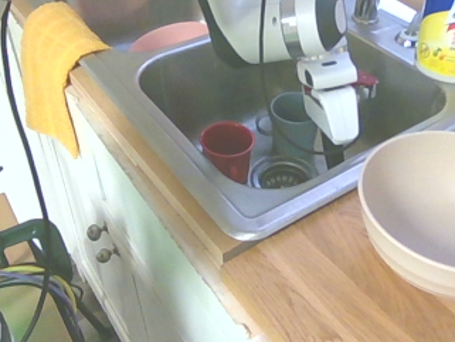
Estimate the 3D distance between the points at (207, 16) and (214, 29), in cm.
2.4
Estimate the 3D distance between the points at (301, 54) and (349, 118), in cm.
11.5
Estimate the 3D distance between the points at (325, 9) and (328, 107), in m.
0.139
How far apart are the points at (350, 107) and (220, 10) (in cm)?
22.3
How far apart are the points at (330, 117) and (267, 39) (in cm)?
14.1
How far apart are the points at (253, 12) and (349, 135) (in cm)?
21.5
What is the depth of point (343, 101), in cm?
76.6
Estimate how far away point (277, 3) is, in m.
0.716
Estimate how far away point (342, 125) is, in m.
0.769
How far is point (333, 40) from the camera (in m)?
0.718
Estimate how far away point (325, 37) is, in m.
0.707
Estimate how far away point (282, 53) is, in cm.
73.2
